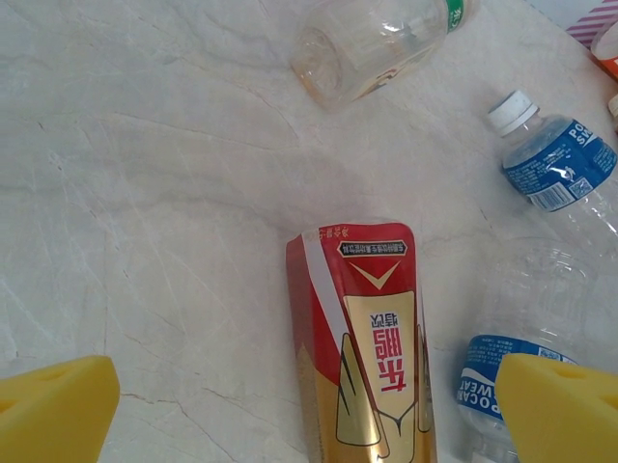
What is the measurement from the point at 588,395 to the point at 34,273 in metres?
0.234

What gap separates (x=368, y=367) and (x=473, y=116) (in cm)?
25.1

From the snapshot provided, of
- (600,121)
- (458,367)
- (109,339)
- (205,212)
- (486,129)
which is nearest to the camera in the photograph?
(109,339)

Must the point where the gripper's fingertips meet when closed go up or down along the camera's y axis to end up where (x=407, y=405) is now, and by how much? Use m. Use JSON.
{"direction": "down", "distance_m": 0.046}

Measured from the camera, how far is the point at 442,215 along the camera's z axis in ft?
0.951

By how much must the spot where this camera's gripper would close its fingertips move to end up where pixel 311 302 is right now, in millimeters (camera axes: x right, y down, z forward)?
(3, 0, 96)

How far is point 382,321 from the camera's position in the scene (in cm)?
18.3

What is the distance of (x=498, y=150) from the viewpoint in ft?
1.066

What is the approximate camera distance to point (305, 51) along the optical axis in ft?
0.864

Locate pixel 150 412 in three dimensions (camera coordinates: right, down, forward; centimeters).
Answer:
(-8.1, 9.6, 20.0)

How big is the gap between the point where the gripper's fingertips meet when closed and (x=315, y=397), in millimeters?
105

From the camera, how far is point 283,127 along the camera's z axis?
0.265 m

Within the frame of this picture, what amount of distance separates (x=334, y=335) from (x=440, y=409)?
0.125 meters

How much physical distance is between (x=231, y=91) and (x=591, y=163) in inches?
10.20

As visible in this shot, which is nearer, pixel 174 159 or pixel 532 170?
pixel 174 159

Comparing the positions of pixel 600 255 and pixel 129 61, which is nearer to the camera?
pixel 129 61

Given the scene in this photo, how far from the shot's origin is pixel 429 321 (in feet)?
0.868

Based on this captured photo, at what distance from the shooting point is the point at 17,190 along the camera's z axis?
0.673ft

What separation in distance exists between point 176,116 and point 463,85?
0.803 ft

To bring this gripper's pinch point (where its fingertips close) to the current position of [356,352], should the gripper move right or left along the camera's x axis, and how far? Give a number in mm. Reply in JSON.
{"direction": "right", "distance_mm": 24}

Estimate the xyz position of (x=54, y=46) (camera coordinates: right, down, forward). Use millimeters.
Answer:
(-152, -114, 229)

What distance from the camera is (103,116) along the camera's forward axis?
0.750 ft

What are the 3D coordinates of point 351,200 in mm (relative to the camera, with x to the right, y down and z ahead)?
(33, -23, 268)

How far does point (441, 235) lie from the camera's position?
0.936ft

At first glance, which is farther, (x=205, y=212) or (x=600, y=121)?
(x=600, y=121)

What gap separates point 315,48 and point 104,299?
0.668ft

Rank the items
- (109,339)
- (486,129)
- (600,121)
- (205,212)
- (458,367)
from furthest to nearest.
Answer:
1. (600,121)
2. (486,129)
3. (458,367)
4. (205,212)
5. (109,339)
